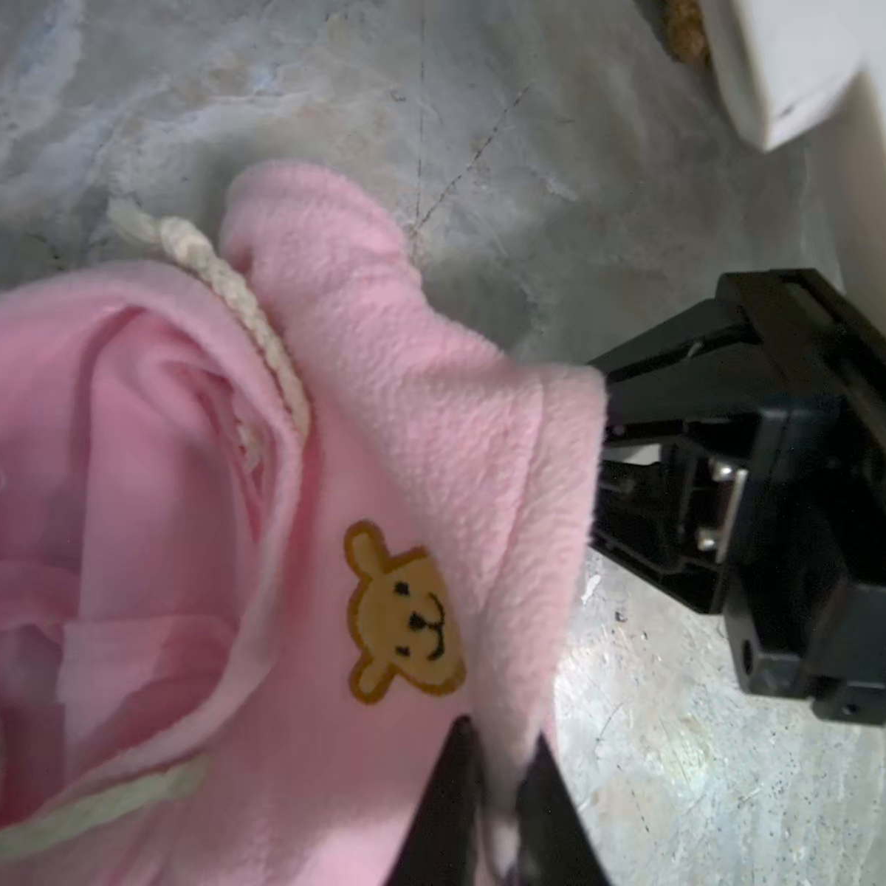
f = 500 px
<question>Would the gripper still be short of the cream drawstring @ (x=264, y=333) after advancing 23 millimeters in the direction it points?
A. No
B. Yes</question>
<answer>B.</answer>
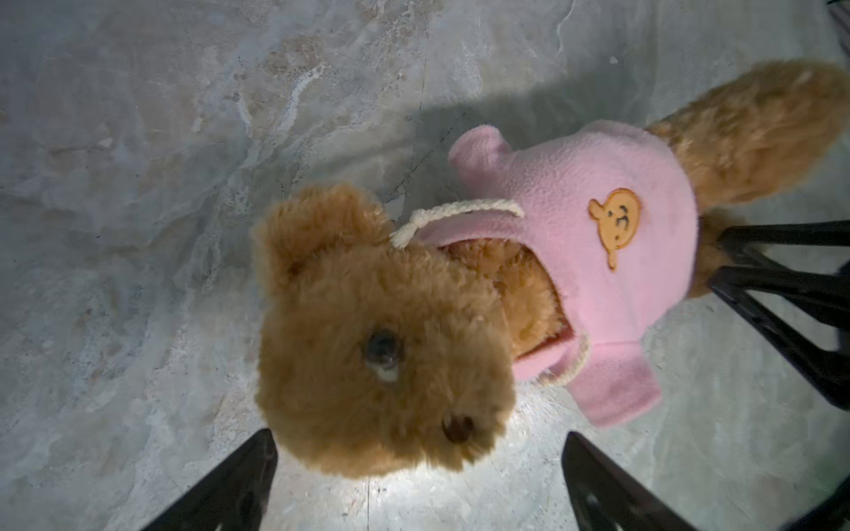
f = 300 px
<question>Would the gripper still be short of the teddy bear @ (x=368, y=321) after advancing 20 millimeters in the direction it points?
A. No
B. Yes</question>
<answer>B.</answer>
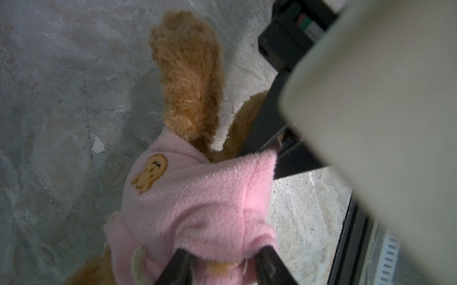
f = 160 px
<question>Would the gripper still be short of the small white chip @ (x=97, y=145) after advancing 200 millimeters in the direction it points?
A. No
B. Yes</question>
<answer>A.</answer>
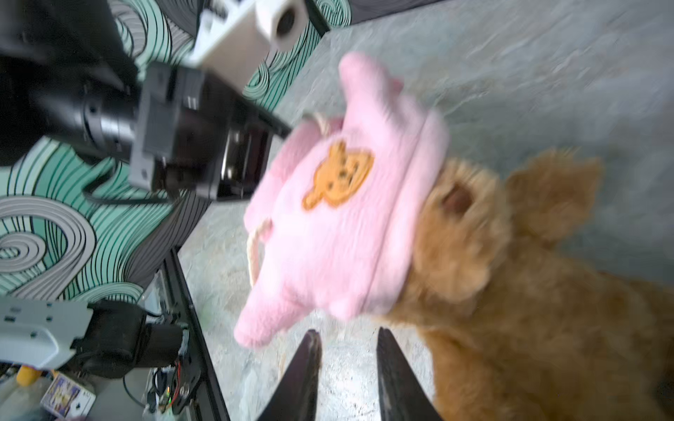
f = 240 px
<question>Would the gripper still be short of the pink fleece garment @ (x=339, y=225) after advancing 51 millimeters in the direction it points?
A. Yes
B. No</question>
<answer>B.</answer>
